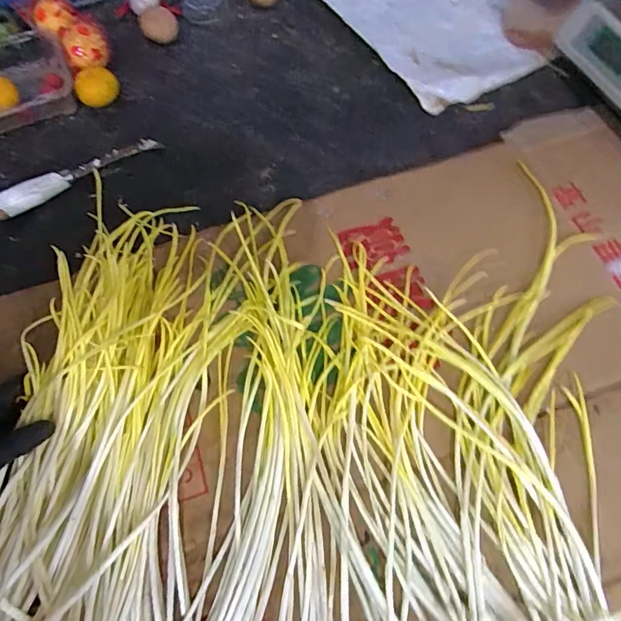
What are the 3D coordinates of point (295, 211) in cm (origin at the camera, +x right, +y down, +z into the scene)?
(-1.7, -11.0, 47.9)

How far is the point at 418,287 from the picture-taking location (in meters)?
0.438

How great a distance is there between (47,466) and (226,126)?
43.8 centimetres

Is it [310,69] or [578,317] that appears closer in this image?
[578,317]

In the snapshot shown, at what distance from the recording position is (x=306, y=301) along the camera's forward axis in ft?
1.417

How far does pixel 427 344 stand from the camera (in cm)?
38.4

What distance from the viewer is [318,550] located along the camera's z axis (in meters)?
0.343

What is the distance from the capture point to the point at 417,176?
1.605ft

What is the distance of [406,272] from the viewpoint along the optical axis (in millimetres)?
441

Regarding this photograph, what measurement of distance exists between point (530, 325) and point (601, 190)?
7.59 inches

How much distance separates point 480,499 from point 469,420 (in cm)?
6.2

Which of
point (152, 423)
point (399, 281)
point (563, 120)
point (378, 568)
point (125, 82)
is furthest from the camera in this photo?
point (125, 82)

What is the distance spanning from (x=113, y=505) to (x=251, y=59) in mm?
583

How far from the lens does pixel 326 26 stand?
2.027 feet

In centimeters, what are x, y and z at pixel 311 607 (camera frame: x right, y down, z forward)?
(0.1, 22.8, 33.0)

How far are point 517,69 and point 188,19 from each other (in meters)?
0.471

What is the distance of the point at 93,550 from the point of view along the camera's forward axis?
33.5 cm

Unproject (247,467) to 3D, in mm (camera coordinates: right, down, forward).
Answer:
(-55, 136, 371)

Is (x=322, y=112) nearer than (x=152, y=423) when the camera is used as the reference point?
No

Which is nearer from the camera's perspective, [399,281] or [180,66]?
[399,281]

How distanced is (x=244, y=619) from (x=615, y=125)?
63.2 cm

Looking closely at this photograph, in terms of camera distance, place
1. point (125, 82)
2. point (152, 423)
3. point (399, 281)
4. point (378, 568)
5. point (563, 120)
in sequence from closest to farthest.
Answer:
point (378, 568) → point (152, 423) → point (399, 281) → point (563, 120) → point (125, 82)

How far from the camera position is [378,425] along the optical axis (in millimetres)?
375
